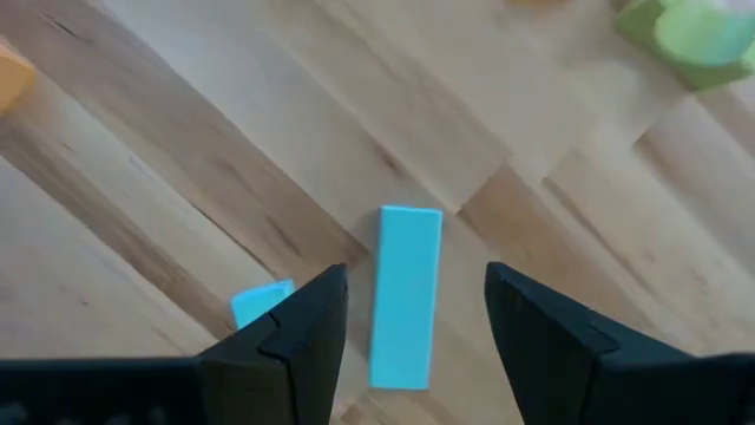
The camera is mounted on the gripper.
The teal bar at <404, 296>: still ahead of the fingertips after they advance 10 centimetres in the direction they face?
Nope
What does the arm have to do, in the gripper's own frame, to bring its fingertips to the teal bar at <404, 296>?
0.1 centimetres left, then 5.1 centimetres down, then 6.9 centimetres forward
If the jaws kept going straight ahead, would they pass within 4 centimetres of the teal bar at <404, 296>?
Nope
